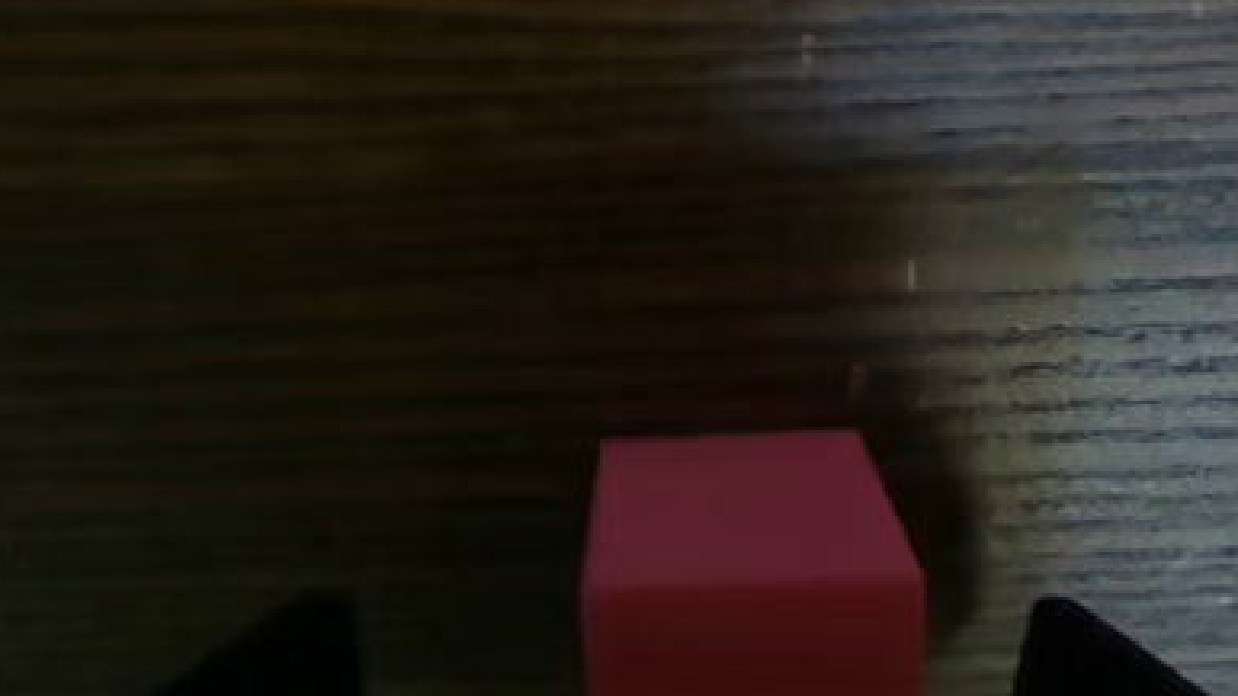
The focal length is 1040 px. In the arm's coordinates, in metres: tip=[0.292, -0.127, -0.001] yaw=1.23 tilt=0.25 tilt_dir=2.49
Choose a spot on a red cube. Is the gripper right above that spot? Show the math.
Red cube: at (748, 627)
Spot straight below the gripper: (679, 660)
Offset right in the picture ≈ 0.004 m
Offset up in the picture ≈ 0.015 m
Picture right, in the arm's axes = (cos(yaw), sin(yaw)) = (cos(1.23), sin(1.23)) = (0.334, 0.942)
Picture up, in the arm's axes = (-sin(yaw), cos(yaw)) = (-0.942, 0.334)
Move = offset right × picture right + offset up × picture up = 0.004 × (0.334, 0.942) + 0.015 × (-0.942, 0.334) = (-0.013, 0.009) m
New position = tip + move = (0.292, -0.127) + (-0.013, 0.009) = (0.279, -0.118) m
Distance to move = √((-0.013)² + 0.009²) = 0.016 m
Lined up (within 0.02 m)? 0.016 < 0.02, so yes
